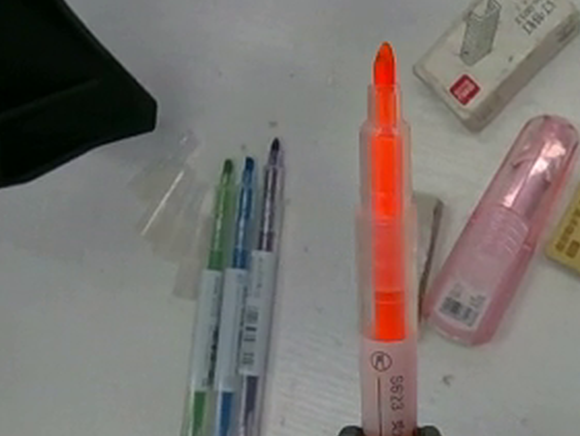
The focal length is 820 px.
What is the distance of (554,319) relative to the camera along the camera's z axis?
0.276 meters

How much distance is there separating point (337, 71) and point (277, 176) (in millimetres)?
47

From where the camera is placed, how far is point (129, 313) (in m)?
0.350

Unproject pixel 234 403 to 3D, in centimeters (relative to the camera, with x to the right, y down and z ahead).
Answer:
(-2.2, 7.4, 32.1)

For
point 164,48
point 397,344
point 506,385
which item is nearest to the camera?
point 397,344

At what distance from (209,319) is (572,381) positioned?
0.144 m

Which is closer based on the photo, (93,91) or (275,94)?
(93,91)

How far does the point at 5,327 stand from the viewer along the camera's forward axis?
1.232 ft

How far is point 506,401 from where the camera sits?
0.913ft

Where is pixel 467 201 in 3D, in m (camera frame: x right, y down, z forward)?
(0.065, -0.006, 0.296)

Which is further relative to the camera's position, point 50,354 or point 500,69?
point 50,354

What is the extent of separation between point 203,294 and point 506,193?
0.129 metres

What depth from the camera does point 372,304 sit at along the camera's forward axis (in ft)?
0.420

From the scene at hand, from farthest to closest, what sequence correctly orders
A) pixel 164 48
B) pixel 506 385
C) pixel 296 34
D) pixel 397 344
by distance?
pixel 164 48, pixel 296 34, pixel 506 385, pixel 397 344

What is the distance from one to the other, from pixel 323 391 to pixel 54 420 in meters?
0.126

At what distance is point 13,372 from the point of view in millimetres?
371

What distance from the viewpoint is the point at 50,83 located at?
283 mm

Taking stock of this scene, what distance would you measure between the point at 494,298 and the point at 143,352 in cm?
15.1

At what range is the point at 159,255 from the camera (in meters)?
0.347

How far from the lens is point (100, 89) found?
0.300 meters

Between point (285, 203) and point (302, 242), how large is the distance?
0.017 metres

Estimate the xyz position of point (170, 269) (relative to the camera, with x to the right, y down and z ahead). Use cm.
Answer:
(-4.9, 2.2, 34.4)

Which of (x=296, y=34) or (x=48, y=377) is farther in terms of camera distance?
(x=48, y=377)
